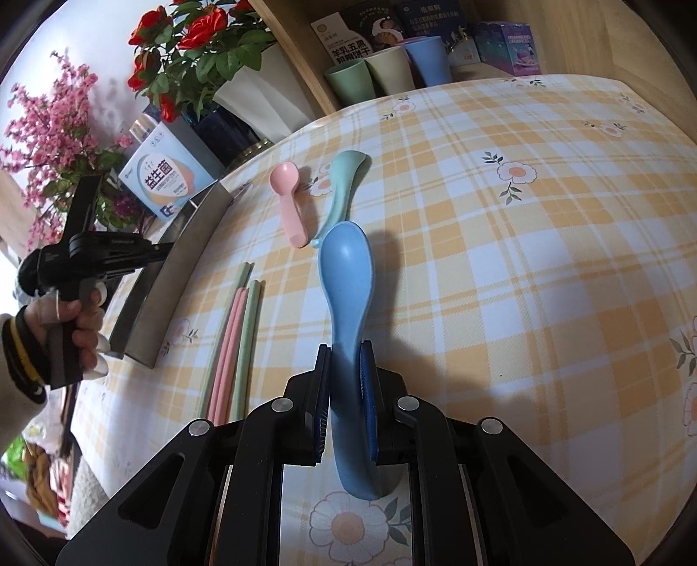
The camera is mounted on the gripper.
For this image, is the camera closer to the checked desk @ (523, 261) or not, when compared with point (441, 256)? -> yes
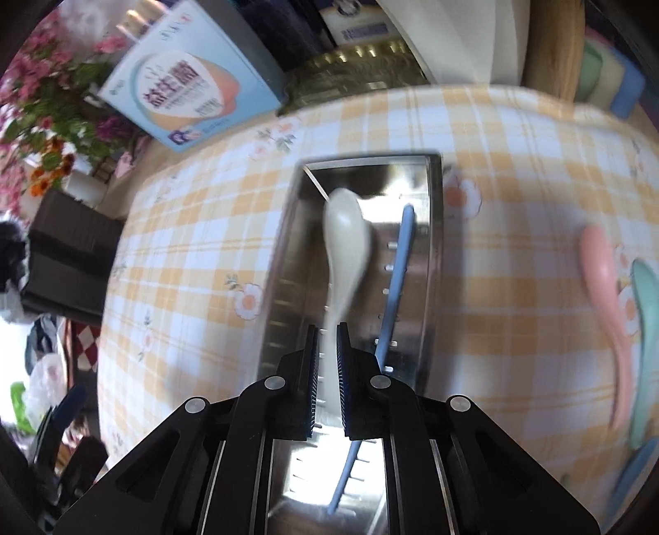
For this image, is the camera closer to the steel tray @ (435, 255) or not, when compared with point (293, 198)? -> yes
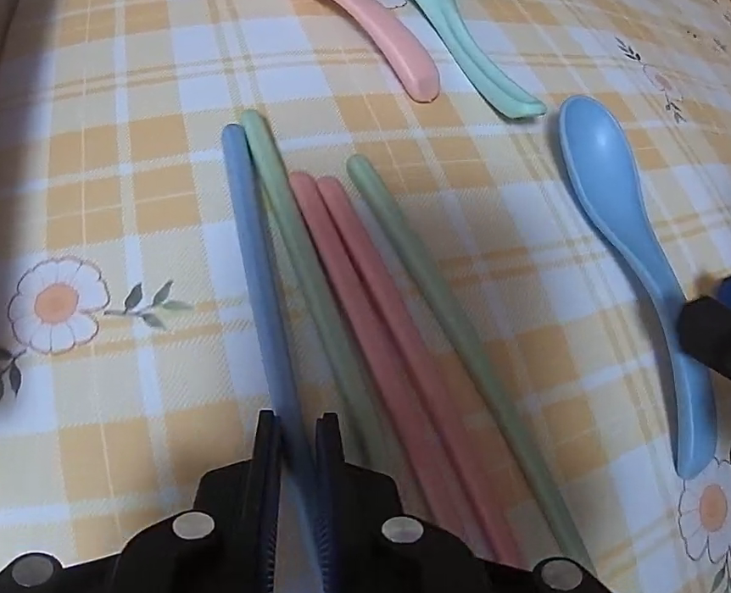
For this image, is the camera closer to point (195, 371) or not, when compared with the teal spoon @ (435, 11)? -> yes
